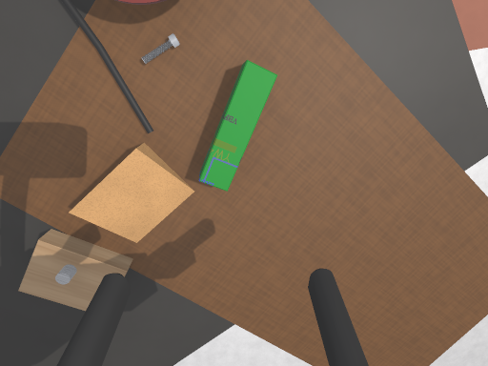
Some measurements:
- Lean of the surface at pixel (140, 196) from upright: 66°
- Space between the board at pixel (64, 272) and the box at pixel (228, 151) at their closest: 99 mm
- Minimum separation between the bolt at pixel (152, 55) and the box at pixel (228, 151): 45 mm
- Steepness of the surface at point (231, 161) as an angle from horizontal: 0°
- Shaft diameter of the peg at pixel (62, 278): 10 mm
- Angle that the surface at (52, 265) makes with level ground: 0°
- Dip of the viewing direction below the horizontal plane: 71°
